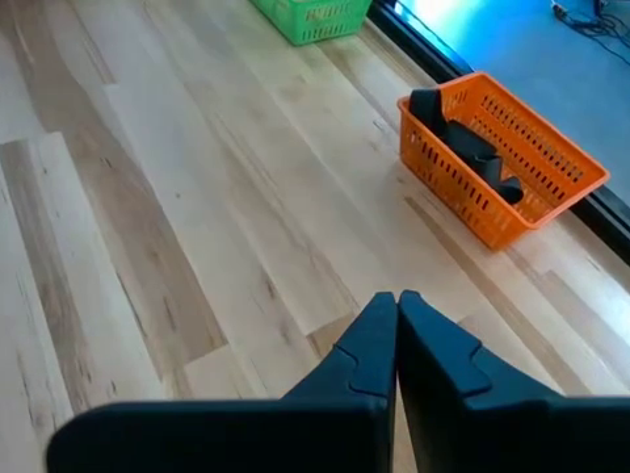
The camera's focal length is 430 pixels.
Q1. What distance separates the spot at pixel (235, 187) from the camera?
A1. 34.9cm

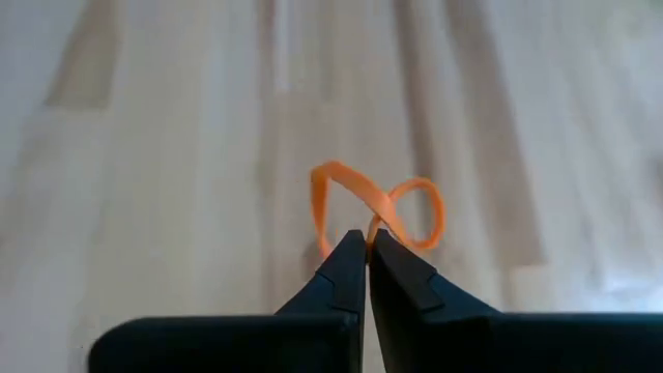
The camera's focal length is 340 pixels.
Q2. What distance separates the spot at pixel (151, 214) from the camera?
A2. 17.6cm

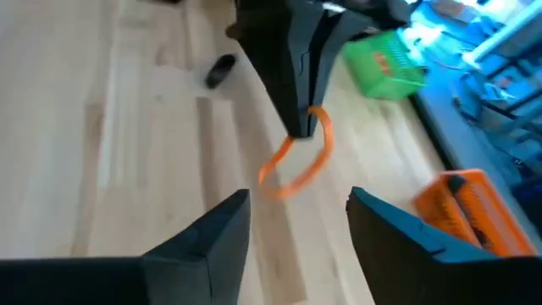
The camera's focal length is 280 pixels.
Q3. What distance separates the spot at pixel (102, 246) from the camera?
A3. 20.6cm

